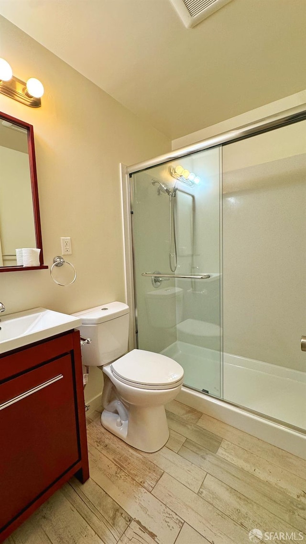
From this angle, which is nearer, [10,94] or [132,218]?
[10,94]

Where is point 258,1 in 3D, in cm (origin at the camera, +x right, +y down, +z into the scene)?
(51, -131, 103)

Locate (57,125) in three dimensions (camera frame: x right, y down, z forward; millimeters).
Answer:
(-574, -877, 1268)

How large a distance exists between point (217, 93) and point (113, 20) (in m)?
0.88

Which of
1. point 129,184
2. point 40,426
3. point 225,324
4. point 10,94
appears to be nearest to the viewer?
point 40,426

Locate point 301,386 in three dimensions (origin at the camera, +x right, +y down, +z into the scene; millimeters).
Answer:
(1142, 880, 1622)

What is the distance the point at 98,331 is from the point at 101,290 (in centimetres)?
38

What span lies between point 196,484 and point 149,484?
236mm

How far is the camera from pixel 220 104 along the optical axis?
68.0 inches

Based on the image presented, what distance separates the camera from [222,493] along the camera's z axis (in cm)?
101

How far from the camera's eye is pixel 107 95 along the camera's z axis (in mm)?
1562

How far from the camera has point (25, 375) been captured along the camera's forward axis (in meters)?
0.79

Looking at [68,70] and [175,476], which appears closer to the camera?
[175,476]

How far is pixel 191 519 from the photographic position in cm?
92

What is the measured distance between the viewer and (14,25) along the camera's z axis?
1.07 meters

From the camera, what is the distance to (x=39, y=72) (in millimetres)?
1184

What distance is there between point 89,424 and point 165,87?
2.44 metres

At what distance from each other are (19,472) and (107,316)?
0.75 meters

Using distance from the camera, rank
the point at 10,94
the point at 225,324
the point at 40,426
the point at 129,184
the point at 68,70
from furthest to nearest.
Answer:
1. the point at 225,324
2. the point at 129,184
3. the point at 68,70
4. the point at 10,94
5. the point at 40,426

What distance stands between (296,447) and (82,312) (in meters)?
1.47

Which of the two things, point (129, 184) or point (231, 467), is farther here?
point (129, 184)

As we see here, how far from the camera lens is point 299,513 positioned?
36.6 inches

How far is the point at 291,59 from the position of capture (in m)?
1.32
